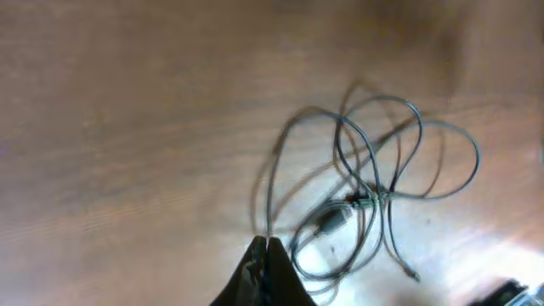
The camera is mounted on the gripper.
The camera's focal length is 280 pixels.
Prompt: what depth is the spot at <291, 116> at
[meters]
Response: 0.237 meters.

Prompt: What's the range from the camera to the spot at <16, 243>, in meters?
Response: 0.165 meters.

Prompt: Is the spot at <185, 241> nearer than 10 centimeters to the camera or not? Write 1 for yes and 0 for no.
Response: 0

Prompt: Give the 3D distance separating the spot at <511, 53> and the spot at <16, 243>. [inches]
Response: 22.3 inches.

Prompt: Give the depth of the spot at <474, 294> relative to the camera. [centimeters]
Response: 44.1 centimeters.

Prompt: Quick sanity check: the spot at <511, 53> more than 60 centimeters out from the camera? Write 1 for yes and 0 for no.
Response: 0

